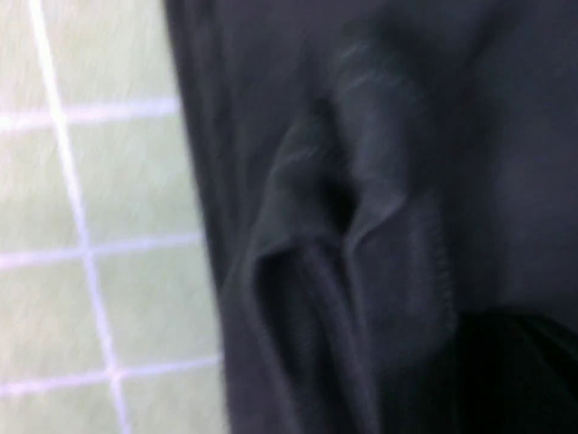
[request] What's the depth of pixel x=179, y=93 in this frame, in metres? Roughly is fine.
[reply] I'd estimate 0.15 metres.
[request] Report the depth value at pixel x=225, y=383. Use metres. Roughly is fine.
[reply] Depth: 0.15 metres.
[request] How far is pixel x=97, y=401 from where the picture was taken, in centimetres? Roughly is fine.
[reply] About 16 centimetres from the camera.
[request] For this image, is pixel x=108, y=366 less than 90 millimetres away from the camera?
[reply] No
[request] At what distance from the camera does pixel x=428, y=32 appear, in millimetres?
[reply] 140 millimetres, roughly.
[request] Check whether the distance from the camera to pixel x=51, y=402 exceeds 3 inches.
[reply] Yes
